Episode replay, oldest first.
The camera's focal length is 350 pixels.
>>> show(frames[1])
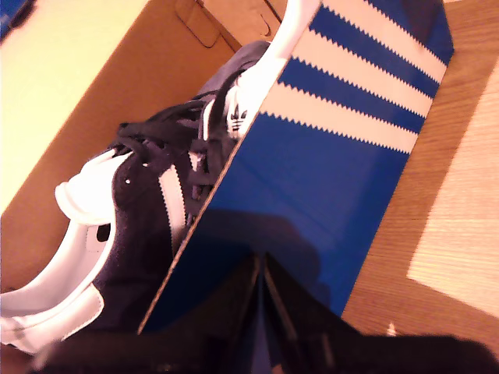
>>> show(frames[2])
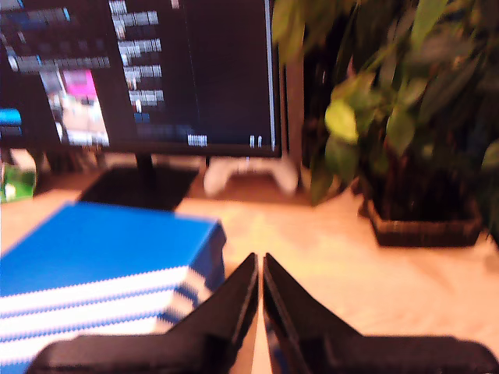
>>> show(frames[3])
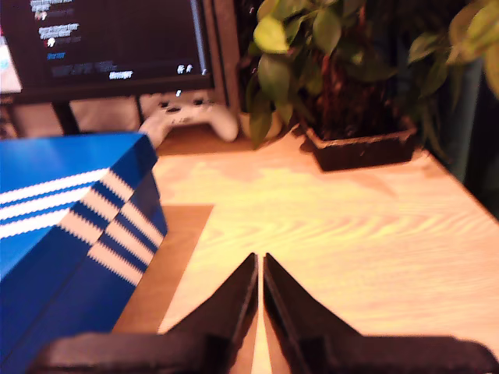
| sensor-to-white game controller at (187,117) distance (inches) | 22 |
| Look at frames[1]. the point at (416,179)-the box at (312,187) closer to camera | box at (312,187) |
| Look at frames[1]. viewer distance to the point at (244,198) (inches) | 5 |
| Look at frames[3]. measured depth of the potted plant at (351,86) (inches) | 18 |
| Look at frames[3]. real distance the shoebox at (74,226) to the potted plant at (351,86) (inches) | 15 |
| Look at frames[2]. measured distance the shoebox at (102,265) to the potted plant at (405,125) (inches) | 13 |
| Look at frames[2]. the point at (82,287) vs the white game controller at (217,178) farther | white game controller at (217,178) |
